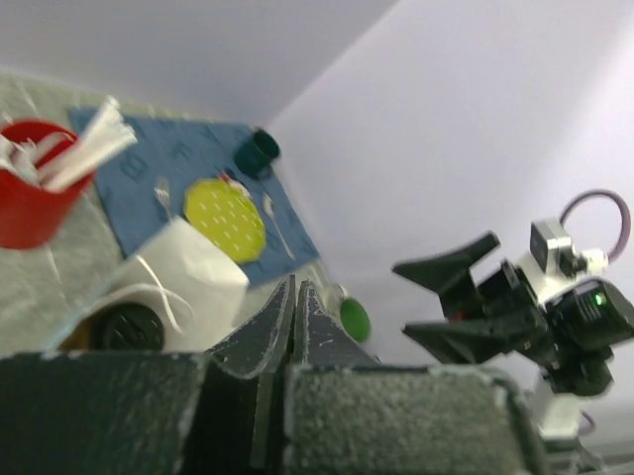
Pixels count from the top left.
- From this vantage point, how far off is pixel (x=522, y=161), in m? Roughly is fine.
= 0.76
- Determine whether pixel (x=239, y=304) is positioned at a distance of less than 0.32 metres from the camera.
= No
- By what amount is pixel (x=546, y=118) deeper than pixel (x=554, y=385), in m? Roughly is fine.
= 0.26
